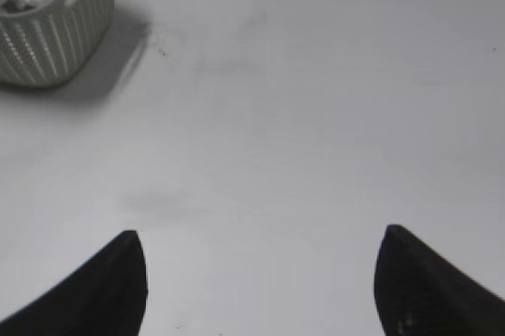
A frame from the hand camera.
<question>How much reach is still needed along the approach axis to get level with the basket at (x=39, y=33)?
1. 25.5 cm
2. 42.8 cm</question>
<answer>1</answer>
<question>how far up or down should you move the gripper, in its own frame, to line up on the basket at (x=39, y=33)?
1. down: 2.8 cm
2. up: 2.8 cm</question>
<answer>2</answer>
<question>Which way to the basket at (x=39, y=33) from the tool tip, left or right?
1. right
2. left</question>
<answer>2</answer>
